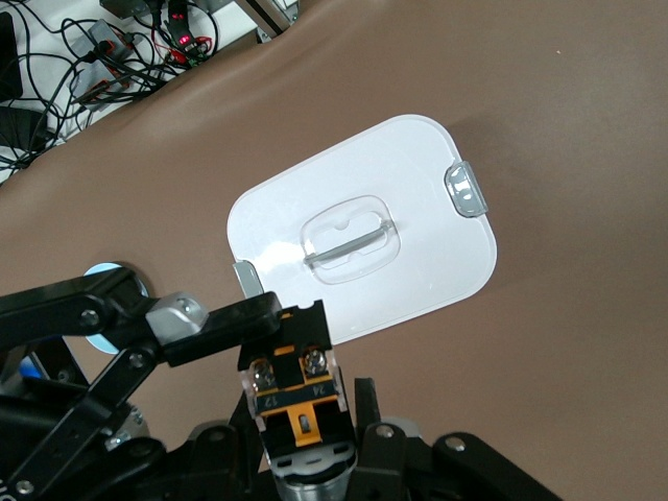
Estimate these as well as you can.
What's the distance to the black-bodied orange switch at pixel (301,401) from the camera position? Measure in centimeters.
~11.0 cm
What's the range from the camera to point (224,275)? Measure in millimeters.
~749 mm
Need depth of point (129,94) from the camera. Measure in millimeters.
~767 mm
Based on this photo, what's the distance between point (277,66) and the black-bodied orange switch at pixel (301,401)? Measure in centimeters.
~69.3 cm
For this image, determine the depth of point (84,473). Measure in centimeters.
~9.9 cm
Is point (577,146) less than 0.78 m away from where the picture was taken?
yes
